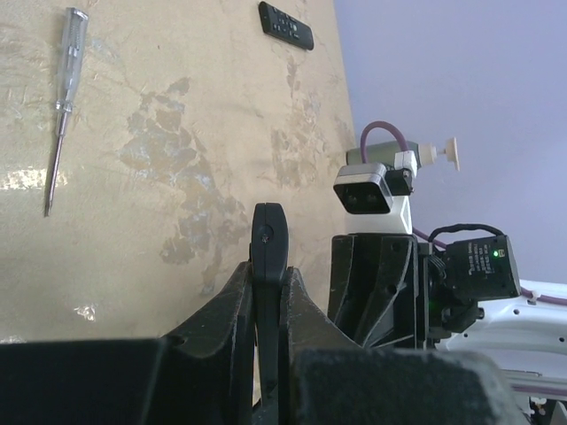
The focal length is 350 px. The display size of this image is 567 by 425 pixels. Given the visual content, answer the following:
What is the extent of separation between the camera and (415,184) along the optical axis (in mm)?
781

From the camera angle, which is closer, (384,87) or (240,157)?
(240,157)

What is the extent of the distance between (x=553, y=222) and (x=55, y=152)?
2.683ft

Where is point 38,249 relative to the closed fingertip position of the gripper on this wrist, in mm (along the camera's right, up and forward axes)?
(-138, 5, 51)

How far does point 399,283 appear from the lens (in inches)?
9.87

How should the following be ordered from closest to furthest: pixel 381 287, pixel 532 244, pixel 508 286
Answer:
pixel 381 287
pixel 508 286
pixel 532 244

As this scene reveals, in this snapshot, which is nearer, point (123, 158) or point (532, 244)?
point (123, 158)

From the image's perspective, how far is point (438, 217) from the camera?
77.2 centimetres

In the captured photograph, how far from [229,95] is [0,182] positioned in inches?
9.58

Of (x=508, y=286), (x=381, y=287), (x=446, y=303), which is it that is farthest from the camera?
(x=446, y=303)

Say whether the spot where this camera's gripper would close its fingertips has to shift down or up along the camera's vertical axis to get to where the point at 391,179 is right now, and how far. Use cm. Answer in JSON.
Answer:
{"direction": "up", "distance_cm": 5.3}

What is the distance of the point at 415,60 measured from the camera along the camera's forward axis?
28.96 inches

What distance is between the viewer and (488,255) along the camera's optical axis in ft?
1.005

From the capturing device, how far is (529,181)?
2.239ft

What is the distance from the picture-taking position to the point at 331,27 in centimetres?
73.0

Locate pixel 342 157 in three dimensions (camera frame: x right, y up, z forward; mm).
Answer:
(107, 117, 695)

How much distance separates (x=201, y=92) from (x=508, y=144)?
63.2 cm

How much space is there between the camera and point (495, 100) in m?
0.683

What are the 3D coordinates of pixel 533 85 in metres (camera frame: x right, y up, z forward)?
(0.467, 0.248, 0.651)

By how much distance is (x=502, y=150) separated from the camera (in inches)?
27.28

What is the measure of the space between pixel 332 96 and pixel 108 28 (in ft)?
1.610

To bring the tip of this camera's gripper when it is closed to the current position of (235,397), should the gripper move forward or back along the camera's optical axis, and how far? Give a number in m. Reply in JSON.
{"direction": "back", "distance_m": 0.069}

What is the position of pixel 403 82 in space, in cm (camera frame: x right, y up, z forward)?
(25.1, 29.1, 75.4)

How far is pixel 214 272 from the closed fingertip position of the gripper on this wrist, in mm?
195

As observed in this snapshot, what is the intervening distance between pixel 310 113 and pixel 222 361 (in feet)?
1.809

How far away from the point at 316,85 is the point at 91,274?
507 mm

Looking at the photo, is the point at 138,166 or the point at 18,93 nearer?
the point at 18,93
